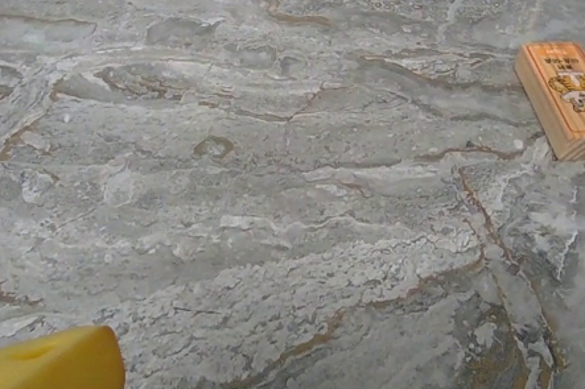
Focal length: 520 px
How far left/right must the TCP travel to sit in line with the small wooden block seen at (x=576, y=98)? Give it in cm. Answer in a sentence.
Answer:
With respect to the gripper tips, the lateral displacement of the small wooden block seen at (x=576, y=98) is 8.7 centimeters to the right.
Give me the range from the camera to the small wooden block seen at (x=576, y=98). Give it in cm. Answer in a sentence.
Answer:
Measured from the camera, the small wooden block seen at (x=576, y=98) is 21.8 centimeters away.
